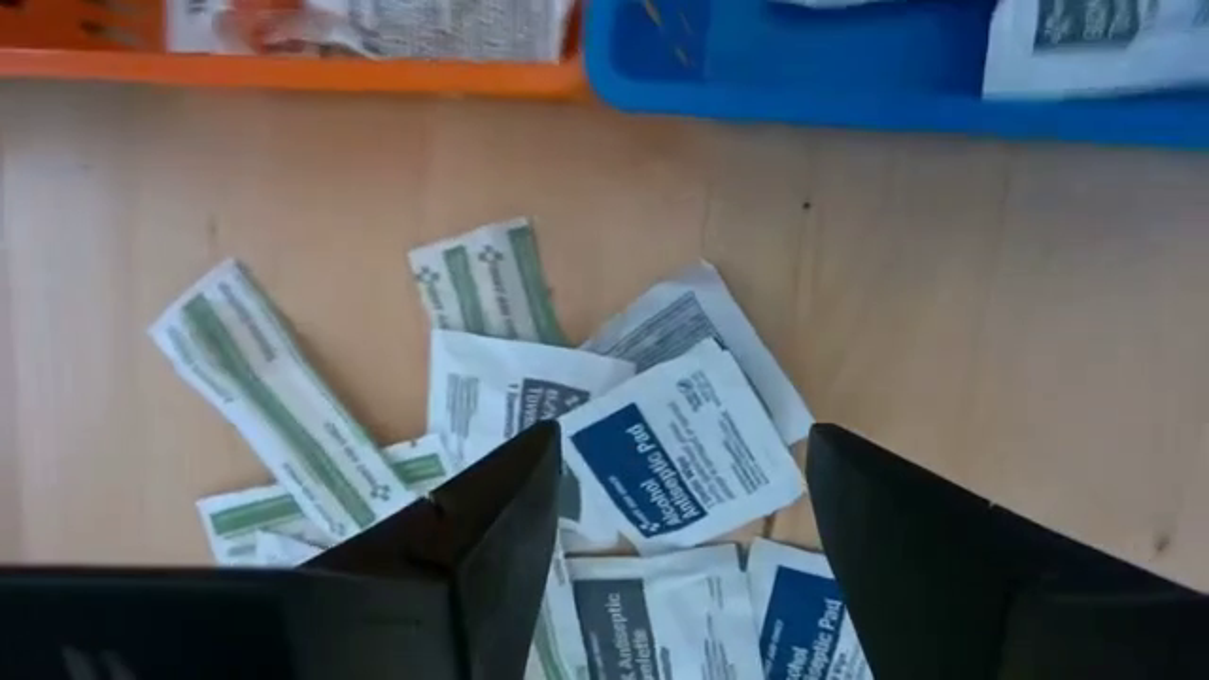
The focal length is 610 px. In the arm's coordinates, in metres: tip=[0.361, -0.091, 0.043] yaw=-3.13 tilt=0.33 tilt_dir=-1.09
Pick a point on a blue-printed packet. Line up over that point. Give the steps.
Blue-printed packet: pixel (677, 454)
Spot straight below the gripper: (676, 417)
Error right in the picture ≈ 0.000 m
Error up in the picture ≈ -0.009 m
Picture right, in the arm's axes = (cos(yaw), sin(yaw)) = (cos(-3.13), sin(-3.13)) = (-1.000, -0.012)
Picture up, in the arm's axes = (-sin(yaw), cos(yaw)) = (0.012, -1.000)
Move = error right * picture right + error up * picture up = 0.000 * (-1.000, -0.012) + (-0.009) * (0.012, -1.000) = (0.000, 0.009) m
Target = tip + move = (0.361, -0.091) + (0.000, 0.009) = (0.361, -0.082) m
Distance to move = sqrt(0.000^2 + 0.009^2) = 0.009 m
Lined up to begin with (within 0.02 m)? 0.009 < 0.02, so yes
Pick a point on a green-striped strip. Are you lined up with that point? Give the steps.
Green-striped strip: pixel (255, 378)
Spot straight below the gripper: (676, 417)
Error right in the picture ≈ -0.120 m
Error up in the picture ≈ 0.007 m
Picture right, in the arm's axes = (cos(yaw), sin(yaw)) = (cos(-3.13), sin(-3.13)) = (-1.000, -0.012)
Picture up, in the arm's axes = (-sin(yaw), cos(yaw)) = (0.012, -1.000)
Move = error right * picture right + error up * picture up = -0.120 * (-1.000, -0.012) + 0.007 * (0.012, -1.000) = (0.120, -0.006) m
Target = tip + move = (0.361, -0.091) + (0.120, -0.006) = (0.481, -0.097) m
Distance to move = sqrt(0.120^2 + (-0.006)^2) = 0.120 m
Lined up (within 0.02 m)? 0.120 >= 0.02, so no
